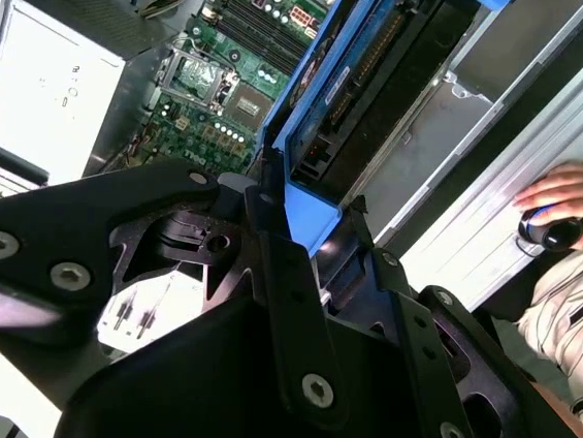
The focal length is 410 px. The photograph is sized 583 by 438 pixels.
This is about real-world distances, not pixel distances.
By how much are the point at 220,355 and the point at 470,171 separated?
0.28 meters

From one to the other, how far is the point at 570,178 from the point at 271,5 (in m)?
0.38

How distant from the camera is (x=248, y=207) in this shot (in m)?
0.11

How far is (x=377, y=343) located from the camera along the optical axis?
0.09 metres

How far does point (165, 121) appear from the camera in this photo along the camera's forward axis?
444mm

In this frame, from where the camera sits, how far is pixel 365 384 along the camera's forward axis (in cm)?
7.8

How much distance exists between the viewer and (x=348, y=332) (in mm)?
89

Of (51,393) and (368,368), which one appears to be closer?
(51,393)

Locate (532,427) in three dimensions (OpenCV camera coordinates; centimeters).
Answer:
(5.1, 4.4, 8.6)

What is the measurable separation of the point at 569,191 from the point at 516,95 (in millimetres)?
248

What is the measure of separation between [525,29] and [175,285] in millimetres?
495

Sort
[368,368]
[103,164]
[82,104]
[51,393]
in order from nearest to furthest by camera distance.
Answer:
[51,393] < [368,368] < [82,104] < [103,164]

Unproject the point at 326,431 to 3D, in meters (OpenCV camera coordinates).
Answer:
(0.005, 0.032, 0.060)

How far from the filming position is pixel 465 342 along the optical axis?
0.11 metres

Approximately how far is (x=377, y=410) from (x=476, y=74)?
37.1 centimetres

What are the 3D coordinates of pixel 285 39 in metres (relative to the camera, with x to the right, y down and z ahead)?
(-0.006, -0.174, 0.397)

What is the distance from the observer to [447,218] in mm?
525

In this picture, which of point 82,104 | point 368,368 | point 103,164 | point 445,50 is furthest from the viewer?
point 103,164

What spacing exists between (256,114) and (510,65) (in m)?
0.24

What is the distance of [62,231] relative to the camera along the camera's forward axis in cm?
7.2

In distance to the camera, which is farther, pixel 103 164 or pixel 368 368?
pixel 103 164

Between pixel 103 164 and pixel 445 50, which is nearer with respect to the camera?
pixel 445 50

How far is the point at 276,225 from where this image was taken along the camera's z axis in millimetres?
105
